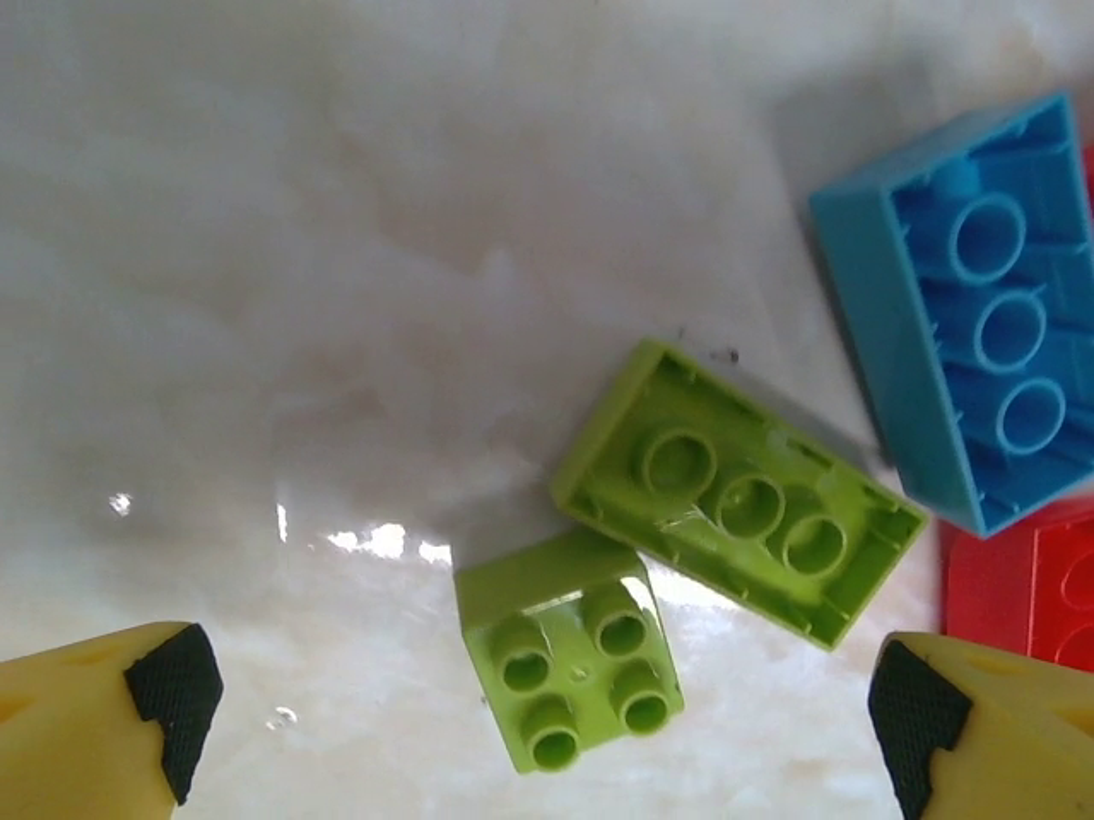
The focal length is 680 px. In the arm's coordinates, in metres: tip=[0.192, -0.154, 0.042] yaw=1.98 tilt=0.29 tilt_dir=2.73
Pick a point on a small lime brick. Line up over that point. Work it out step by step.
Small lime brick: at (573, 660)
Going straight down, the gripper lands at: (519, 601)
Error right in the picture ≈ 0.009 m
Error up in the picture ≈ -0.010 m
Picture right, in the arm's axes = (cos(yaw), sin(yaw)) = (cos(1.98), sin(1.98)) = (-0.398, 0.917)
Picture up, in the arm's axes = (-sin(yaw), cos(yaw)) = (-0.917, -0.398)
Move = error right * picture right + error up * picture up = 0.009 * (-0.398, 0.917) + (-0.010) * (-0.917, -0.398) = (0.006, 0.012) m
New position = tip + move = (0.192, -0.154) + (0.006, 0.012) = (0.198, -0.142) m
Length of the move = sqrt(0.006^2 + 0.012^2) = 0.013 m
Already lined up (within 0.02 m)? 0.013 < 0.02, so yes
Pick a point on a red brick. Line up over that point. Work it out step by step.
Red brick: at (1028, 598)
Going straight down, the gripper lands at: (519, 601)
Error right in the picture ≈ 0.092 m
Error up in the picture ≈ -0.005 m
Picture right, in the arm's axes = (cos(yaw), sin(yaw)) = (cos(1.98), sin(1.98)) = (-0.398, 0.917)
Picture up, in the arm's axes = (-sin(yaw), cos(yaw)) = (-0.917, -0.398)
Move = error right * picture right + error up * picture up = 0.092 * (-0.398, 0.917) + (-0.005) * (-0.917, -0.398) = (-0.032, 0.086) m
New position = tip + move = (0.192, -0.154) + (-0.032, 0.086) = (0.160, -0.068) m
Length of the move = sqrt((-0.032)^2 + 0.086^2) = 0.092 m
Already lined up (within 0.02 m)? 0.092 >= 0.02, so no
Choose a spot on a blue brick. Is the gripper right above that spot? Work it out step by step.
Blue brick: at (966, 376)
Going straight down, the gripper lands at: (519, 601)
Error right in the picture ≈ 0.077 m
Error up in the picture ≈ 0.035 m
Picture right, in the arm's axes = (cos(yaw), sin(yaw)) = (cos(1.98), sin(1.98)) = (-0.398, 0.917)
Picture up, in the arm's axes = (-sin(yaw), cos(yaw)) = (-0.917, -0.398)
Move = error right * picture right + error up * picture up = 0.077 * (-0.398, 0.917) + 0.035 * (-0.917, -0.398) = (-0.063, 0.057) m
New position = tip + move = (0.192, -0.154) + (-0.063, 0.057) = (0.129, -0.097) m
Length of the move = sqrt((-0.063)^2 + 0.057^2) = 0.085 m
Lined up (within 0.02 m)? 0.085 >= 0.02, so no
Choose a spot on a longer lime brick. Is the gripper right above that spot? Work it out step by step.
Longer lime brick: at (735, 494)
Going straight down, the gripper lands at: (519, 601)
Error right in the picture ≈ 0.040 m
Error up in the picture ≈ 0.013 m
Picture right, in the arm's axes = (cos(yaw), sin(yaw)) = (cos(1.98), sin(1.98)) = (-0.398, 0.917)
Picture up, in the arm's axes = (-sin(yaw), cos(yaw)) = (-0.917, -0.398)
Move = error right * picture right + error up * picture up = 0.040 * (-0.398, 0.917) + 0.013 * (-0.917, -0.398) = (-0.028, 0.032) m
New position = tip + move = (0.192, -0.154) + (-0.028, 0.032) = (0.164, -0.122) m
Length of the move = sqrt((-0.028)^2 + 0.032^2) = 0.043 m
Lined up (within 0.02 m)? 0.043 >= 0.02, so no
